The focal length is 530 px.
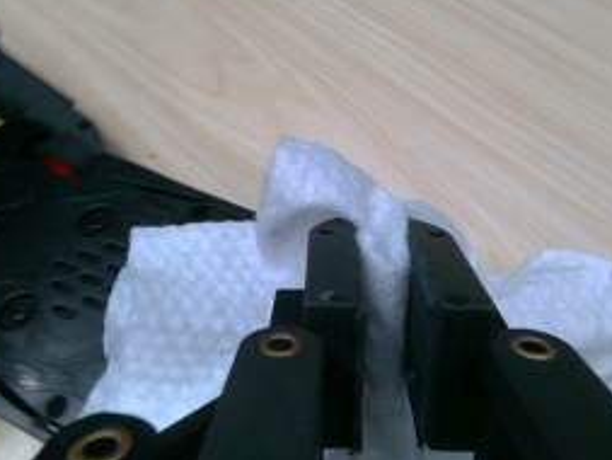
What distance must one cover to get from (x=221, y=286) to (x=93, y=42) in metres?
0.18

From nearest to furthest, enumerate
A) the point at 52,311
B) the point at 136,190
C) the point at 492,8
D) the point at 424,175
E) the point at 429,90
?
the point at 52,311, the point at 136,190, the point at 424,175, the point at 429,90, the point at 492,8

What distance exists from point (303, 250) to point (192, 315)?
0.077 ft

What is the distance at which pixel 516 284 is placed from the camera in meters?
0.10

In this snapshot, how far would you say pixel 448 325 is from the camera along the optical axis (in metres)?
0.07

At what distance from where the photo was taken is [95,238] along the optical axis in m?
0.13

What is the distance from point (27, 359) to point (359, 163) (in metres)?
0.12

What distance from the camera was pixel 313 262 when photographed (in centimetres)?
8.4

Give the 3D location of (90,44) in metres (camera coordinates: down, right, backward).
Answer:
(-0.081, -0.094, -0.232)

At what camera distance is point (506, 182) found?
6.99 inches

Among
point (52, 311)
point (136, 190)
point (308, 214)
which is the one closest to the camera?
point (308, 214)

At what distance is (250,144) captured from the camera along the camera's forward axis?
19.3 centimetres

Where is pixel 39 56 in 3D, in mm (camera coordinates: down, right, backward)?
(-74, -114, -227)

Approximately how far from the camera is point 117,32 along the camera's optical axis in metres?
0.24

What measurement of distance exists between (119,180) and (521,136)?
0.457 ft

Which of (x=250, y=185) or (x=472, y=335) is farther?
(x=250, y=185)

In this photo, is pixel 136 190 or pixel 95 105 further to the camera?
pixel 95 105

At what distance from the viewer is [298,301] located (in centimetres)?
8.4

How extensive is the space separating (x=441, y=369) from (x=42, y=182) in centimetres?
11.3

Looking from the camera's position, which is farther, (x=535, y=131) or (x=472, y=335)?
(x=535, y=131)

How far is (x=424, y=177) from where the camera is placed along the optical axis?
0.592 feet

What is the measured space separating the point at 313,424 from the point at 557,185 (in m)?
0.15

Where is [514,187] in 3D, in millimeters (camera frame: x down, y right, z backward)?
(-14, 71, -176)
